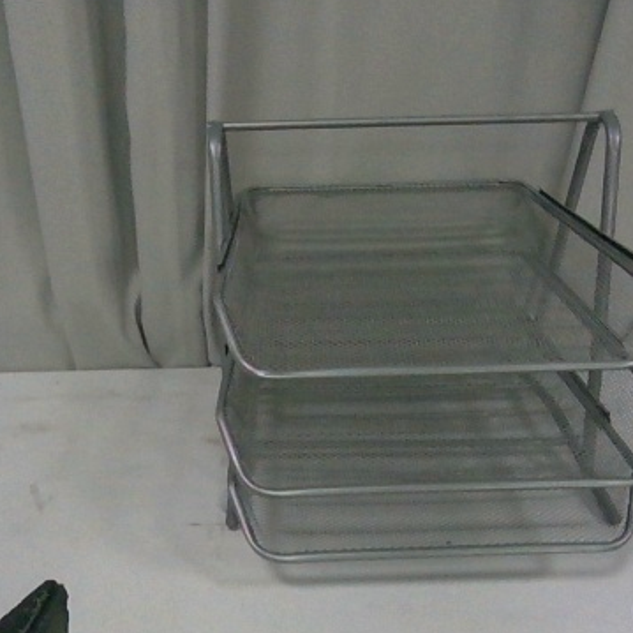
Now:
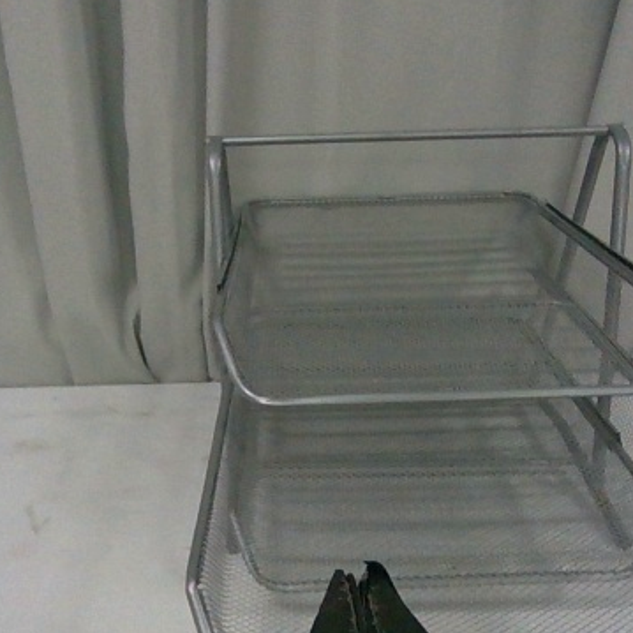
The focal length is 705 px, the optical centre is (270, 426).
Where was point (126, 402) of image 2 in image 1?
[127, 386]
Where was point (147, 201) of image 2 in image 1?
[148, 187]
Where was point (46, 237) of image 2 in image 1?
[49, 222]
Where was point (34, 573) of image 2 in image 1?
[38, 548]
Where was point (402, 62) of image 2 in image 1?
[399, 51]
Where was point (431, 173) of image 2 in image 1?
[427, 161]
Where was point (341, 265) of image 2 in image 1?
[338, 251]
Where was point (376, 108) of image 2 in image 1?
[373, 96]
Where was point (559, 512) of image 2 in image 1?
[551, 490]
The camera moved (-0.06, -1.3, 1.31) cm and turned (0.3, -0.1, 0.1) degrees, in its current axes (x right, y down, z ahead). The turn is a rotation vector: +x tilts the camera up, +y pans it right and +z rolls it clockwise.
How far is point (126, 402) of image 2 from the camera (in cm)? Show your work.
Match in image 1: (127, 386)
Lens distortion: small
Without the rotation = (127, 386) rotated by (-0.3, 0.1, -0.1) degrees = (128, 390)
Parallax in y = 390 - 402 = -12 px
Pixels from centre = 390 - 426 = -36 px
Depth = (focal length · move down - pixels from centre · move ahead) / parallax = (705 · (-1.3) - (-36) · 1.31) / (-12) = (-916.5 - (-47.16)) / (-12) = -869.34 / (-12) = 72.4 cm
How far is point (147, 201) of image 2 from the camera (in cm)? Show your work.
Match in image 1: (148, 187)
Lens distortion: small
Without the rotation = (148, 187) rotated by (-0.3, 0.1, -0.1) degrees = (149, 191)
Parallax in y = 191 - 201 = -10 px
Pixels from centre = 191 - 426 = -235 px
Depth = (focal length · move down - pixels from centre · move ahead) / parallax = (705 · (-1.3) - (-235) · 1.31) / (-10) = (-916.5 - (-307.85)) / (-10) = -608.65 / (-10) = 60.9 cm
